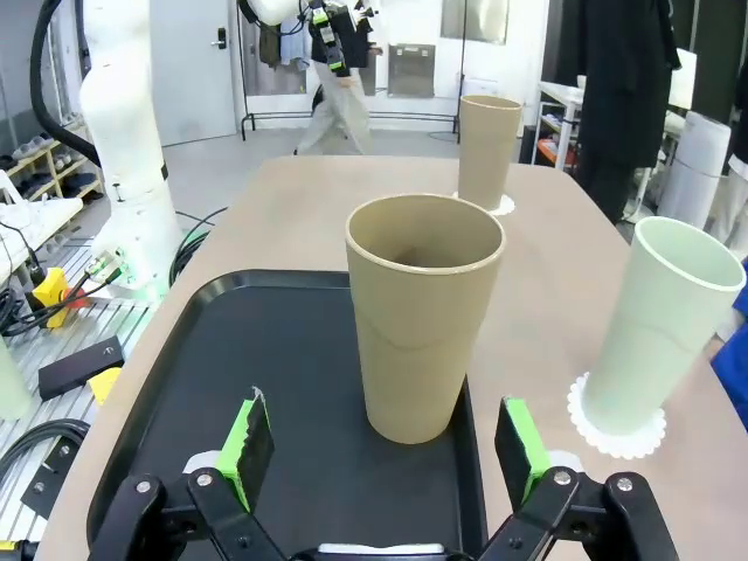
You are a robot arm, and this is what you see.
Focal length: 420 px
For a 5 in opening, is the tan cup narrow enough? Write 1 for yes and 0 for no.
1
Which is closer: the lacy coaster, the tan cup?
The tan cup.
